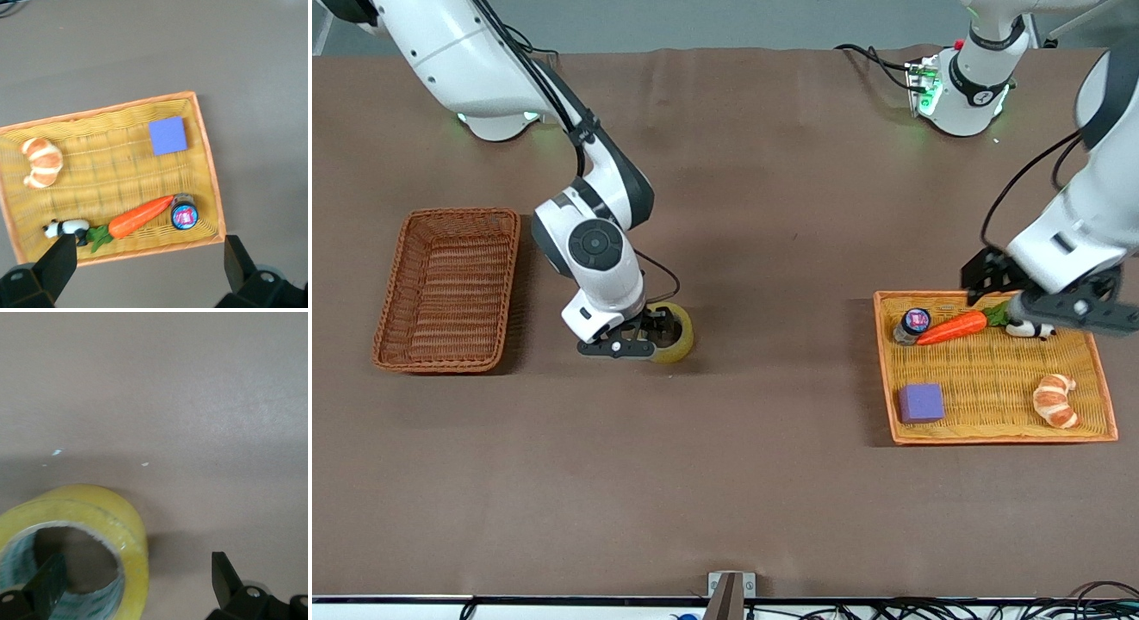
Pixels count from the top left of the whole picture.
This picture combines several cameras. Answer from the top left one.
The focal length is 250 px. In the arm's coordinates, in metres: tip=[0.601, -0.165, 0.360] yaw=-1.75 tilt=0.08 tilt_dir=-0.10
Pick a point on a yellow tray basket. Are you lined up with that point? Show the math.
Yellow tray basket: at (211, 172)
Spot straight below the gripper: (162, 182)
Offset right in the picture ≈ 0.090 m
Offset up in the picture ≈ 0.025 m
Picture right, in the arm's axes = (cos(yaw), sin(yaw)) = (cos(-1.75), sin(-1.75)) = (-0.178, -0.984)
Picture up, in the arm's axes = (-sin(yaw), cos(yaw)) = (0.984, -0.178)
Move = offset right · picture right + offset up · picture up = 0.090 · (-0.178, -0.984) + 0.025 · (0.984, -0.178) = (0.009, -0.093) m
Target = tip + move = (0.601, -0.165) + (0.009, -0.093) = (0.610, -0.258) m
Length of the move = √(0.009² + (-0.093)²) = 0.093 m
Lined up (within 0.02 m)? 0.093 ≥ 0.02, so no
